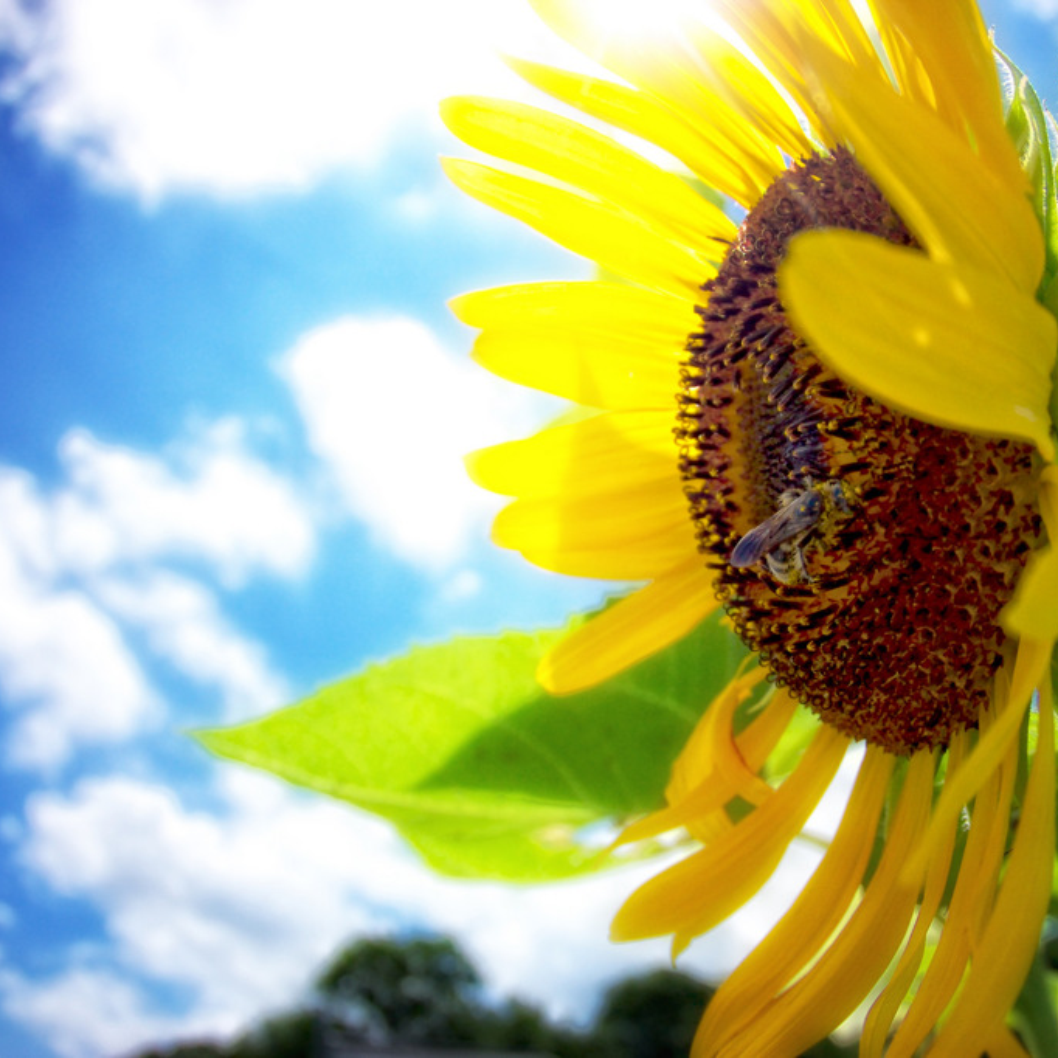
**Question:** For the log: distance between the green leaf near 490,745 and the drooping petal near 810,908? A rough figure will do.
**Answer:** Approximately 64 millimeters

**Question:** how long is the thing, the sunflower center disc
A rough figure will do.
**Answer:** Approximately 67 millimeters

**Question:** Please identify which of the drooping petal near 810,908 and the green leaf near 490,745 is nearest the camera.
**Answer:** The drooping petal

**Question:** How long does the bee measure from end to end? A rough figure will do.
**Answer:** Approximately 15 millimeters

